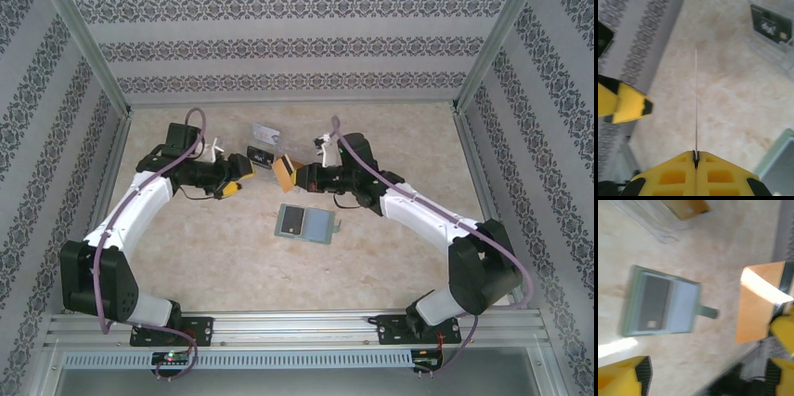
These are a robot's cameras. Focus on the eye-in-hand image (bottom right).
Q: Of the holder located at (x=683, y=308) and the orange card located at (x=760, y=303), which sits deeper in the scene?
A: The more distant is the holder.
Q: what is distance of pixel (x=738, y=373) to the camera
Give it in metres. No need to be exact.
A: I'd say 0.59 metres.
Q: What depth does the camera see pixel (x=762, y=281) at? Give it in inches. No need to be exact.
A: 6 inches.
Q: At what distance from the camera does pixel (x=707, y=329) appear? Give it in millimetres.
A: I'd say 437 millimetres.
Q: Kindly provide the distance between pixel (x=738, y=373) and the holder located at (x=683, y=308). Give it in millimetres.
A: They're about 378 millimetres apart.
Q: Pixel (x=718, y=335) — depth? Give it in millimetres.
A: Its depth is about 483 millimetres.
